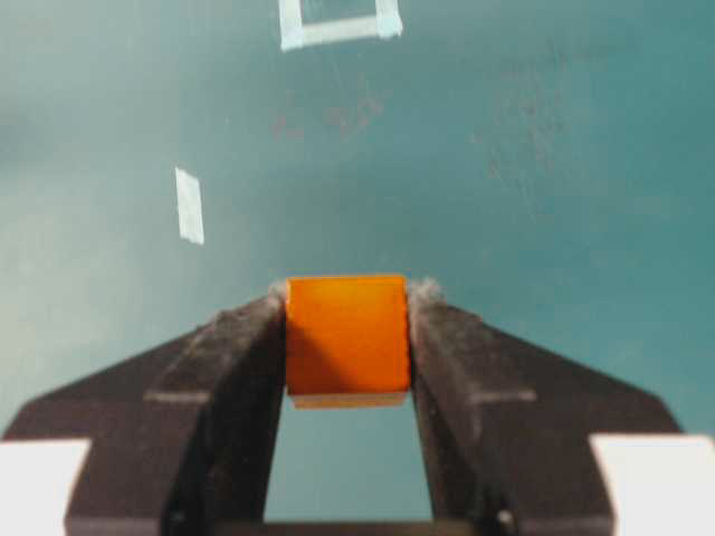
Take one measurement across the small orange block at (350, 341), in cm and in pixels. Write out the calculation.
Actual size ≈ 2.5 cm
Opposite edges: (287, 341), (407, 341)
Size in the image = 407 - 287 = 120 px
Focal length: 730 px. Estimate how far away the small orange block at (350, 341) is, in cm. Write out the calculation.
Distance from the camera = focal length · actual size / size in the image = 730 · 2.5 / 120 = 15.2 cm
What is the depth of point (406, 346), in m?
0.155
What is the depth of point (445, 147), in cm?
34.4
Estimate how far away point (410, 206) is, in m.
0.334
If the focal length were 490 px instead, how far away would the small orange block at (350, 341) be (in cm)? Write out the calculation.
Distance from the camera = focal length · actual size / size in the image = 490 · 2.5 / 120 = 10.2 cm
